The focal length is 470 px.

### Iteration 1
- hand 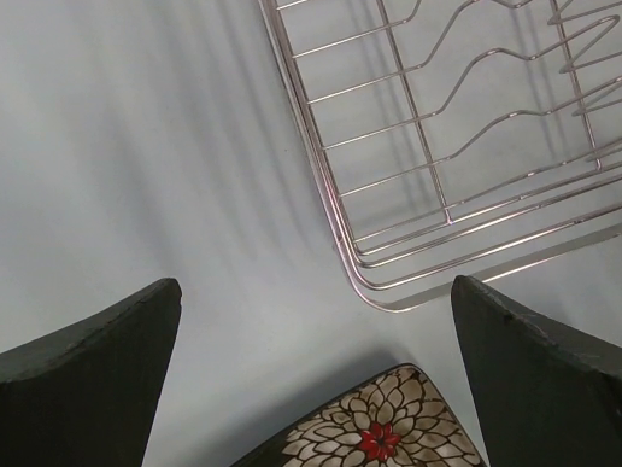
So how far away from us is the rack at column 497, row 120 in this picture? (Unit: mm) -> 320
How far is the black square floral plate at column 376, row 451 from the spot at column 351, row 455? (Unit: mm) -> 18
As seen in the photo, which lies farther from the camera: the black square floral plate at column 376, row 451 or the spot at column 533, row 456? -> black square floral plate at column 376, row 451

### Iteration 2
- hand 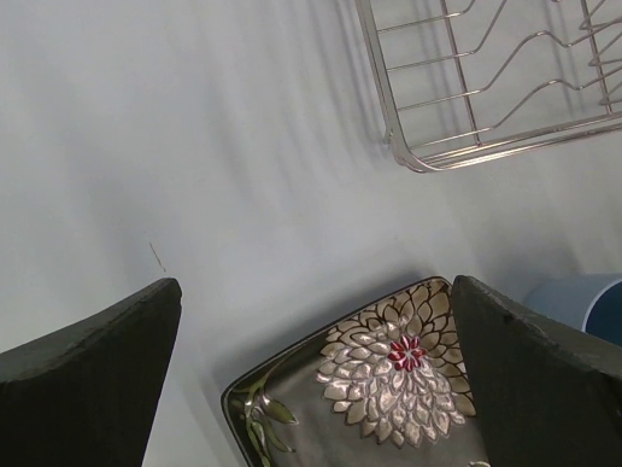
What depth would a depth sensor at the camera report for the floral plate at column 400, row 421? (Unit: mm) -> 363
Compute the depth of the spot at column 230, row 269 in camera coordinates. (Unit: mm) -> 362
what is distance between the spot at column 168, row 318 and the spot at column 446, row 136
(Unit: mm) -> 294

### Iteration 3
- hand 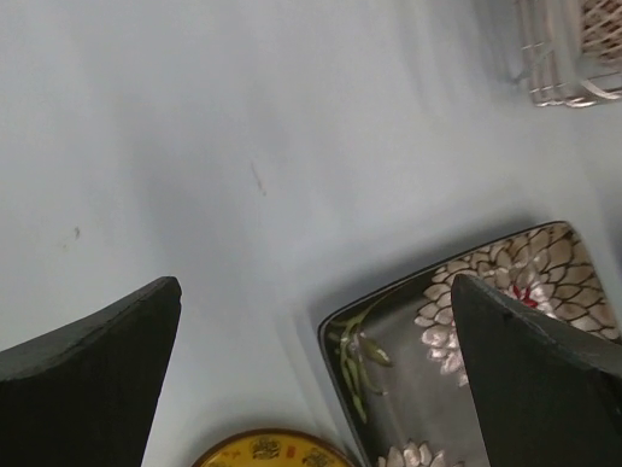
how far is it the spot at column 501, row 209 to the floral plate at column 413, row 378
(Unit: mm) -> 137
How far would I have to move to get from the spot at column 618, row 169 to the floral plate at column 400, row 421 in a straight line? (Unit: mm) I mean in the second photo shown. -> 272
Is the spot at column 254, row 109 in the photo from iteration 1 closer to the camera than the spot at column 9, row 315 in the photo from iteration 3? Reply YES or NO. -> YES
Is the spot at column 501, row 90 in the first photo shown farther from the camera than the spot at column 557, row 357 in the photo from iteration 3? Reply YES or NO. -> YES
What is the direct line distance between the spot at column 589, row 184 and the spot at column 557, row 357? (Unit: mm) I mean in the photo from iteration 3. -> 303
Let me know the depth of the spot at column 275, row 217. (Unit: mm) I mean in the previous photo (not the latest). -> 364
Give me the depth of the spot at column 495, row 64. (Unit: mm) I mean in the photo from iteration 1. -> 318
